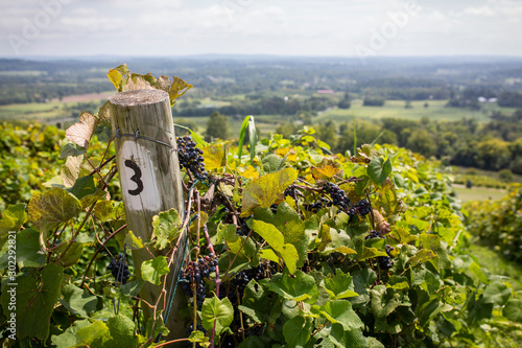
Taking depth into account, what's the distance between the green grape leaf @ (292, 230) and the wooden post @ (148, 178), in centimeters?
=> The distance is about 30.4cm.
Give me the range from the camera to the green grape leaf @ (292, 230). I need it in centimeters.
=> Maybe 80.6cm.
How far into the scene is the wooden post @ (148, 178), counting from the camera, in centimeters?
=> Looks like 78.2cm.
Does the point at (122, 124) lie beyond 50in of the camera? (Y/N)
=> N.
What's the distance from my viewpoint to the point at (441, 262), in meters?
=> Approximately 1.033m.
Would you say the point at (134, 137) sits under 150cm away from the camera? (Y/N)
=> Y.
